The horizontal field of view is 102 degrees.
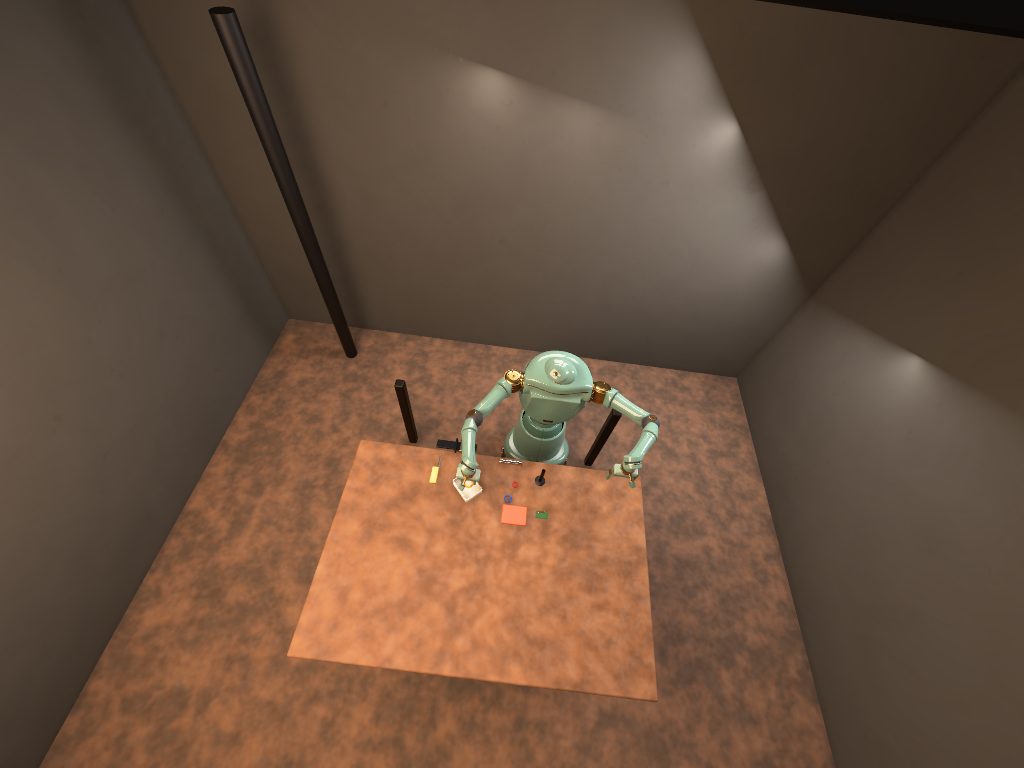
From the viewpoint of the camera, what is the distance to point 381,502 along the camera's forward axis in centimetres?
207.8

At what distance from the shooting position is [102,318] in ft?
6.80

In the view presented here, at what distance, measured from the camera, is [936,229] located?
2.14 m

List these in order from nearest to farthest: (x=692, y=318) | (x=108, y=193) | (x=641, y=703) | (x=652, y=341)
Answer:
(x=108, y=193) < (x=641, y=703) < (x=692, y=318) < (x=652, y=341)

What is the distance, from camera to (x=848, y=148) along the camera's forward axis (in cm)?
217.9

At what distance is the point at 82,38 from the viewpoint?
5.980ft

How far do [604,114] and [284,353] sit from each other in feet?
9.95

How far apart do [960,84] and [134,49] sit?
3956 mm

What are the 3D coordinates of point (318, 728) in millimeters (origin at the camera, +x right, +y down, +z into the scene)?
(-1036, 1844, 2220)

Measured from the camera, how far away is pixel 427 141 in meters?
2.37

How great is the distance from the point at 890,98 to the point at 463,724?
386.0 cm

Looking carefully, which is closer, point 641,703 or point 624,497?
point 624,497

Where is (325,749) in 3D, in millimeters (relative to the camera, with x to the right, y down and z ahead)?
(-979, 1918, 2175)

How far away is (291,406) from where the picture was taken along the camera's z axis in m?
3.28

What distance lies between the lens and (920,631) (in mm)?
1961

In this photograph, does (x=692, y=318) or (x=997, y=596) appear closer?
(x=997, y=596)

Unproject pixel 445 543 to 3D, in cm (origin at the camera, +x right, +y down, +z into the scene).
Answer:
(-32.0, 76.7, 199.4)

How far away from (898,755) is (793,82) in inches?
128.15

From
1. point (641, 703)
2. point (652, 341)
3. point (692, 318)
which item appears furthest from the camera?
point (652, 341)

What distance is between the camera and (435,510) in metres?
2.08

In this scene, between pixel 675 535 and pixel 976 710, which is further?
pixel 675 535

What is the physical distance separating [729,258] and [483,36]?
1975 millimetres

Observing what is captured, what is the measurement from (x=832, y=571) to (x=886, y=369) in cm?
123.5
